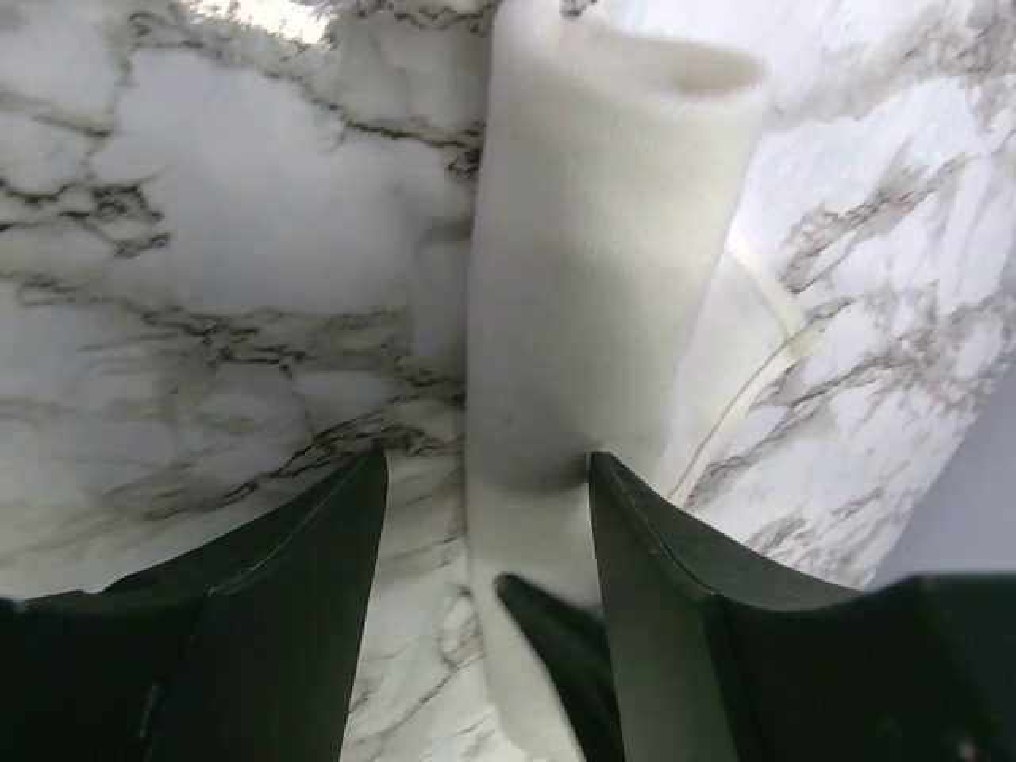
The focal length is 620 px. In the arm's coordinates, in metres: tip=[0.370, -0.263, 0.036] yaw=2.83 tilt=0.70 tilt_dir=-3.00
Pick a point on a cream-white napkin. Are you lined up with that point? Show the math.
Cream-white napkin: at (623, 135)
Where the gripper would land if lowered straight down: (444, 429)
Error right in the picture: about 0.024 m
Error up in the picture: about 0.074 m
Picture right, in the arm's axes = (cos(yaw), sin(yaw)) = (cos(2.83), sin(2.83)) = (-0.952, 0.307)
Picture up, in the arm's axes = (-sin(yaw), cos(yaw)) = (-0.307, -0.952)
Move = error right * picture right + error up * picture up = 0.024 * (-0.952, 0.307) + 0.074 * (-0.307, -0.952) = (-0.046, -0.063) m
New position = tip + move = (0.370, -0.263) + (-0.046, -0.063) = (0.324, -0.326) m
Length of the move = sqrt((-0.046)^2 + (-0.063)^2) = 0.078 m
Lined up (within 0.02 m)? 0.078 >= 0.02, so no
